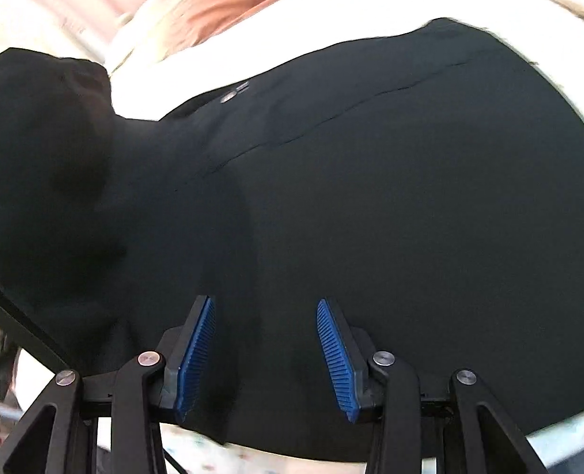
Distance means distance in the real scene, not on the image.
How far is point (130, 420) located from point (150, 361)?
2.3cm

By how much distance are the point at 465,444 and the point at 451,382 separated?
0.075 feet

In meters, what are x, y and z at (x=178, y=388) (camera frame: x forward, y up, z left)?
(0.067, -0.040, 0.029)

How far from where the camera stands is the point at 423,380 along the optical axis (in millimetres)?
72

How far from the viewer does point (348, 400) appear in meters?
0.070

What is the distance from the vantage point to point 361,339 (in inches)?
3.59

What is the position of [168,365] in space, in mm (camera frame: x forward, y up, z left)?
(73, -36, 34)

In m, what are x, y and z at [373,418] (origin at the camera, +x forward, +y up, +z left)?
(0.066, -0.047, -0.022)

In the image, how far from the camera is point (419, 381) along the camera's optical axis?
69 mm

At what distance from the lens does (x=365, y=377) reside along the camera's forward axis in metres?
0.074

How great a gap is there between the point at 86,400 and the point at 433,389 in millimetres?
93

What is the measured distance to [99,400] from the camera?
0.188ft

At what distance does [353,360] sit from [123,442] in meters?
0.063

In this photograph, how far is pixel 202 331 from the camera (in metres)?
0.094

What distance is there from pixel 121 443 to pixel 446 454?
75 mm

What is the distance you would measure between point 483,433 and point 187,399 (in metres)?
0.078

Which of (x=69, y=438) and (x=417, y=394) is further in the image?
(x=417, y=394)

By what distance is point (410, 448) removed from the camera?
4.8cm

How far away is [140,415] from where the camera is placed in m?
0.053
